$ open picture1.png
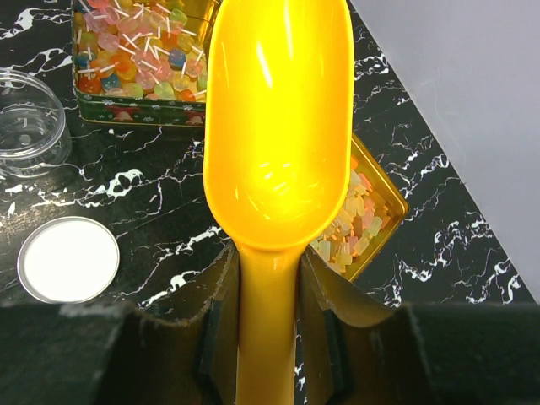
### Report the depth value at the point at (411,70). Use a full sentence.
Looking through the camera, the point at (411,70) is about 0.60 m away.

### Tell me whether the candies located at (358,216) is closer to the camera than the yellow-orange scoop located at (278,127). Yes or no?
no

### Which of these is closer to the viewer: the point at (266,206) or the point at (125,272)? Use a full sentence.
Out of the point at (266,206) and the point at (125,272), closest to the camera is the point at (266,206).

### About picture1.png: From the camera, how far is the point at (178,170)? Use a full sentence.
The distance between the lens and the point at (178,170) is 0.40 m.

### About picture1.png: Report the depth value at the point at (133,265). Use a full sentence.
The point at (133,265) has a depth from the camera of 0.35 m.

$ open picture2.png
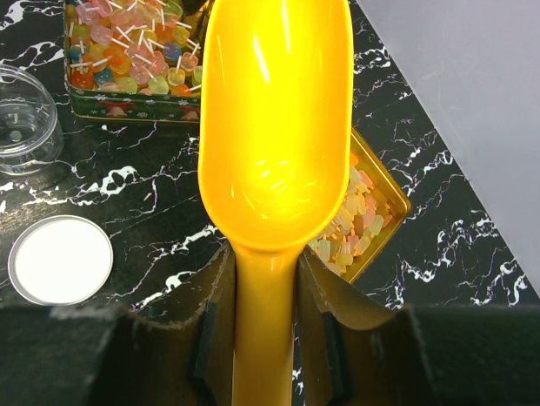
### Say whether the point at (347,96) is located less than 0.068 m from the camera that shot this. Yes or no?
no

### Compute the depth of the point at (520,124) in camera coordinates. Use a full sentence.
The distance between the lens and the point at (520,124) is 0.51 m.

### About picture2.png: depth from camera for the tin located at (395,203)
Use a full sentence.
The tin located at (395,203) is at a depth of 0.48 m.

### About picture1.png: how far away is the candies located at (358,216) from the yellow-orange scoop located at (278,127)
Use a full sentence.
The distance of the yellow-orange scoop located at (278,127) from the candies located at (358,216) is about 0.36 m.

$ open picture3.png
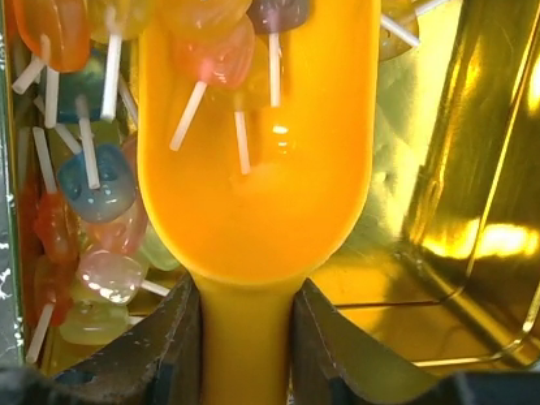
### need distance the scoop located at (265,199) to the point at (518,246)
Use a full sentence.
A straight line from the scoop located at (265,199) to the point at (518,246) would be 0.11 m long.

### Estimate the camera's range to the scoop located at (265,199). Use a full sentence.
In this image, the depth of the scoop located at (265,199) is roughly 0.13 m.

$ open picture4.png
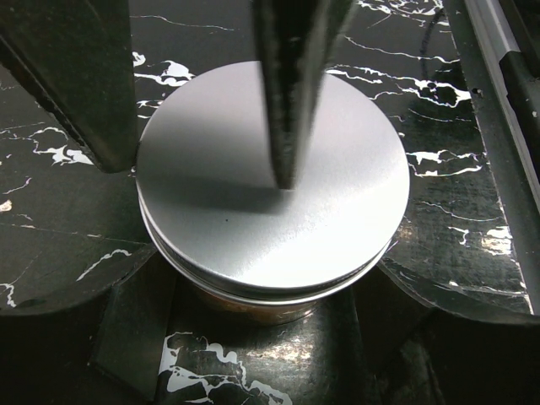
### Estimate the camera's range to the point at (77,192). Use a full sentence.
The point at (77,192) appears at a camera distance of 0.16 m.

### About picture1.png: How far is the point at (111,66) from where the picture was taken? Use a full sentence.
The camera is separated from the point at (111,66) by 0.38 m.

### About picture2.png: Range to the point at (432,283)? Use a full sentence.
The depth of the point at (432,283) is 0.51 m.

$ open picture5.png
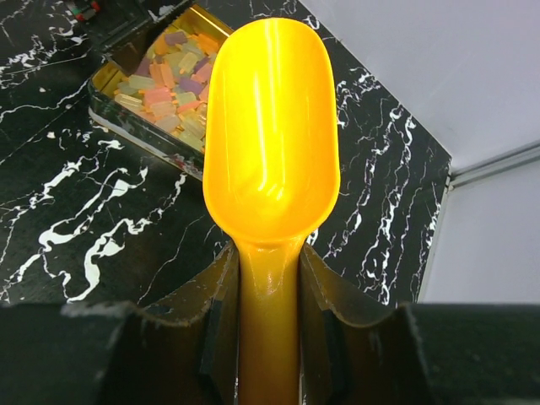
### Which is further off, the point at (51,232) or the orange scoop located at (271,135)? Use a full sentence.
In terms of distance to the camera, between the point at (51,232) and the orange scoop located at (271,135) the larger belongs to the point at (51,232).

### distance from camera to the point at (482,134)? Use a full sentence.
The camera is separated from the point at (482,134) by 0.60 m.

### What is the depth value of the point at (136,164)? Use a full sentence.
The camera sees the point at (136,164) at a depth of 0.35 m.

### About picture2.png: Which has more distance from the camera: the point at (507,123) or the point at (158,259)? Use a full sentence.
Out of the point at (158,259) and the point at (507,123), the one further from the camera is the point at (507,123).

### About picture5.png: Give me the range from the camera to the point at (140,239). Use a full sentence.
The distance from the camera to the point at (140,239) is 0.33 m.

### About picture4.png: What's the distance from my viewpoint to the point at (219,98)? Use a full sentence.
In camera coordinates, the point at (219,98) has a depth of 0.11 m.

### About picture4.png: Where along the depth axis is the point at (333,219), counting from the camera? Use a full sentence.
The distance between the lens and the point at (333,219) is 0.09 m.

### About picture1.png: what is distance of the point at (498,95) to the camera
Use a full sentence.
The point at (498,95) sits 0.51 m from the camera.

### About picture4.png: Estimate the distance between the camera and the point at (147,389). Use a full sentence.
The depth of the point at (147,389) is 0.08 m.

